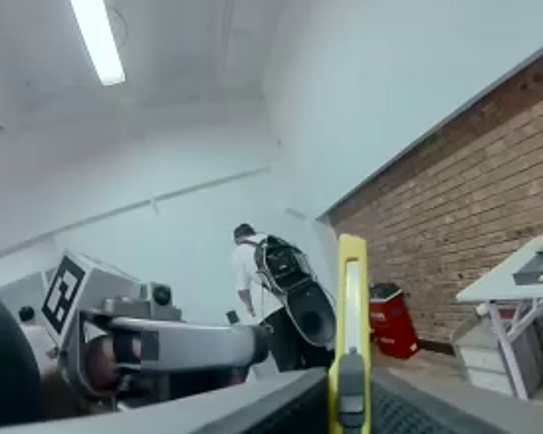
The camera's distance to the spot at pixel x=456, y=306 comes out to 157cm.
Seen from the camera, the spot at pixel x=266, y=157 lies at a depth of 306cm.
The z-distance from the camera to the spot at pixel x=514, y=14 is 70cm.
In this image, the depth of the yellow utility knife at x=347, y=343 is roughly 11cm.
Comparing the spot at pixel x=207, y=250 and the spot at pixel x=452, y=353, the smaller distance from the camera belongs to the spot at pixel x=452, y=353.
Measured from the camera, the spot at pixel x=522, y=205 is 101cm away.
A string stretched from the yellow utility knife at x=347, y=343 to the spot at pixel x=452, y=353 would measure 216cm.
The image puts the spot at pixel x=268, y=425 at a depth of 7cm.
